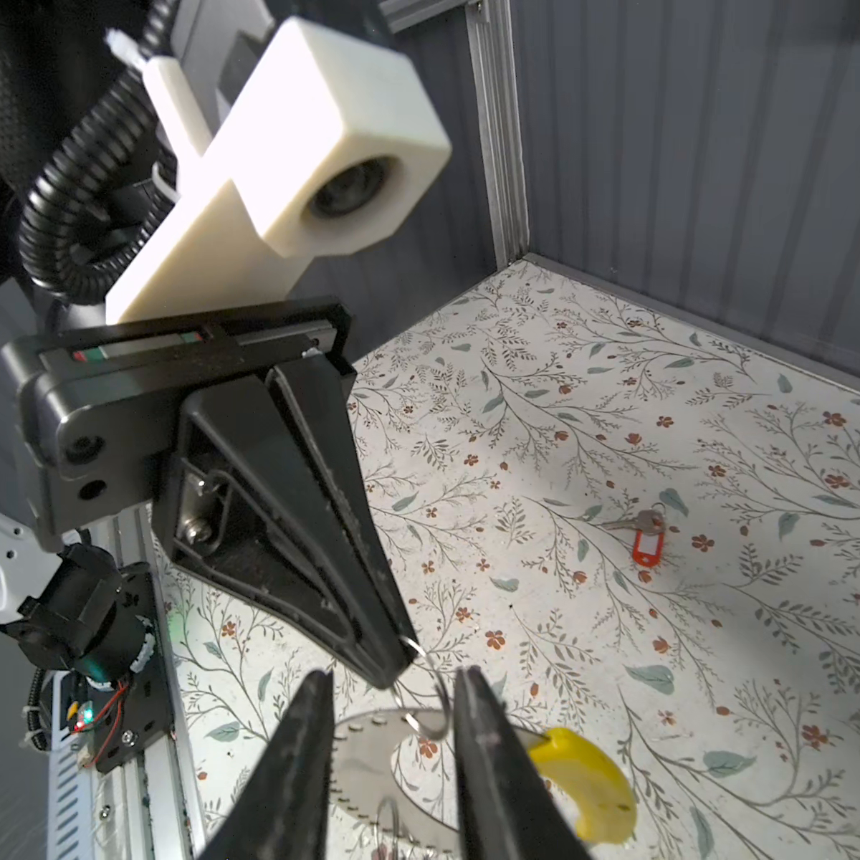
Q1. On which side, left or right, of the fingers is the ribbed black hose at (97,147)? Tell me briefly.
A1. Going by the photo, left.

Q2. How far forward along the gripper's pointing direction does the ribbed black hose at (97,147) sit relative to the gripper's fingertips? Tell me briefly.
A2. That'd be 72 mm.

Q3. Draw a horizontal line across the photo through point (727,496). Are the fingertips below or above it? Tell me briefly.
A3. The fingertips appear below point (727,496) in the photo.

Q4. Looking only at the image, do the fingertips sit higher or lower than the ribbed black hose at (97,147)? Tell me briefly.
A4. The fingertips are lower in the image.

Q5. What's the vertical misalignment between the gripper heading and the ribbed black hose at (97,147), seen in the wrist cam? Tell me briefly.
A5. Shift 90 mm up to line up.

